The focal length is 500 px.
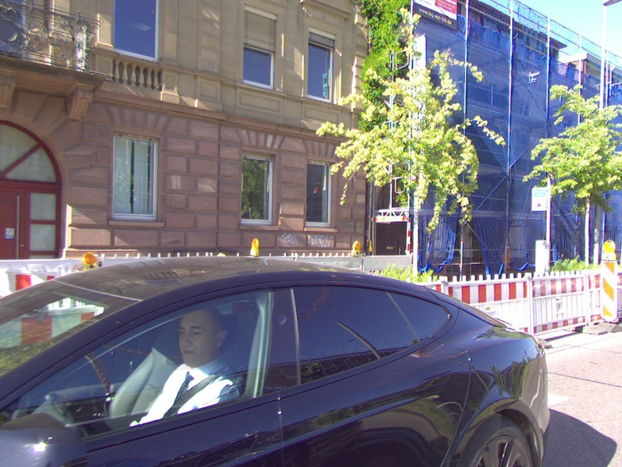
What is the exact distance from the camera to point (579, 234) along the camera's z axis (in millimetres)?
24337

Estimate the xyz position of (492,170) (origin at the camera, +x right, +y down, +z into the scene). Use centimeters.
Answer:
(636, -210, 1762)

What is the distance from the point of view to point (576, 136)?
1727cm

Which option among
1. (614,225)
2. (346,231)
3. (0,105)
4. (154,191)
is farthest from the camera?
(614,225)

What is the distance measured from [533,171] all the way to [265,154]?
9.92m

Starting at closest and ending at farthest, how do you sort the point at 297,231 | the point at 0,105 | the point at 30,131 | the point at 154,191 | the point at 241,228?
the point at 0,105 < the point at 30,131 < the point at 154,191 < the point at 241,228 < the point at 297,231

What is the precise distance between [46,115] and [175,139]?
2.74 meters

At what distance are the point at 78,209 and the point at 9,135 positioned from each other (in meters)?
2.04

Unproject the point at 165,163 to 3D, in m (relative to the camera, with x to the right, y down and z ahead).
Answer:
(-3.41, -1.57, 11.91)

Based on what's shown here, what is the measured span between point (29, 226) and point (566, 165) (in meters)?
16.2

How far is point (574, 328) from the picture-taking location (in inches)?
377

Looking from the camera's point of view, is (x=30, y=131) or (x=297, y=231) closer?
(x=30, y=131)

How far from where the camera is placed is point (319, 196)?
17.7 meters

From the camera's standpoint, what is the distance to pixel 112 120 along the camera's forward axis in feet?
36.7

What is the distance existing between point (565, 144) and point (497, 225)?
3647 millimetres

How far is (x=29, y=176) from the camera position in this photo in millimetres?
10906

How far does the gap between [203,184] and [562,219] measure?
1586 cm

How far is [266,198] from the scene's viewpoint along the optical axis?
14.3 m

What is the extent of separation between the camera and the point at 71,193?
421 inches

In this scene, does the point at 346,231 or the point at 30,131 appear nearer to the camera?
the point at 30,131

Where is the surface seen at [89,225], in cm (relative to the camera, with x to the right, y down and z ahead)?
(-476, -16, 1092)

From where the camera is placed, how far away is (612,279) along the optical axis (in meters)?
9.50

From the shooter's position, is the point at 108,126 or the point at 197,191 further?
the point at 197,191
